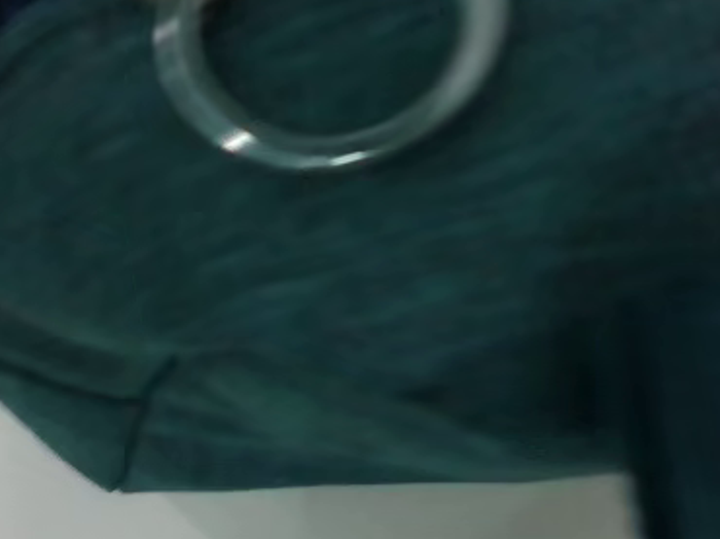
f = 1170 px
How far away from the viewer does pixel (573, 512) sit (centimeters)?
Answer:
25.5 centimeters
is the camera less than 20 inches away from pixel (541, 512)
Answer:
yes
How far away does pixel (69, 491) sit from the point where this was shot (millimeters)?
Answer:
266 millimeters
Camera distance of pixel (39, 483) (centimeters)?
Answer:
26.8 centimeters
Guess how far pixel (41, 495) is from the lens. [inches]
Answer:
10.5 inches
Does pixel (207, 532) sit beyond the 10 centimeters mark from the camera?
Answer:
yes
